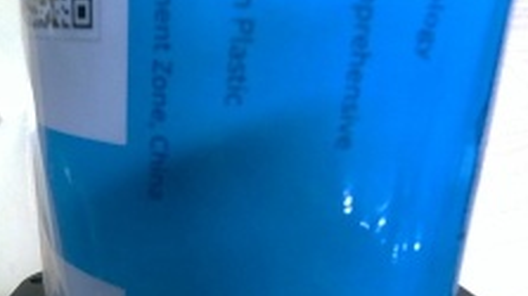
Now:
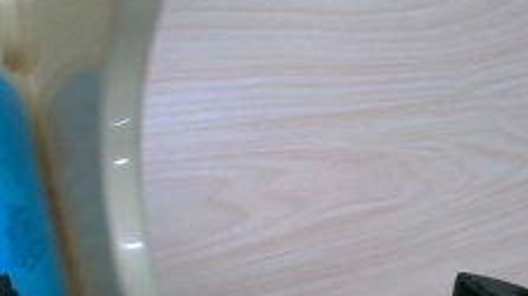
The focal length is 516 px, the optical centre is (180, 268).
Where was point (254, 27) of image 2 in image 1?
out of view
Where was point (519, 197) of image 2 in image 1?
out of view
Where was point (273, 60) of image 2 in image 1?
out of view
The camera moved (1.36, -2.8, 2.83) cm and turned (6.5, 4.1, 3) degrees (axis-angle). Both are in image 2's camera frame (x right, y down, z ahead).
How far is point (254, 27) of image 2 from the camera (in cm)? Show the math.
Match in image 1: out of view, so can't triangulate
Estimated depth ≈ 30.0 cm
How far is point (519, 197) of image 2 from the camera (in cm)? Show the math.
Match in image 1: out of view, so can't triangulate
Estimated depth ≈ 37.6 cm
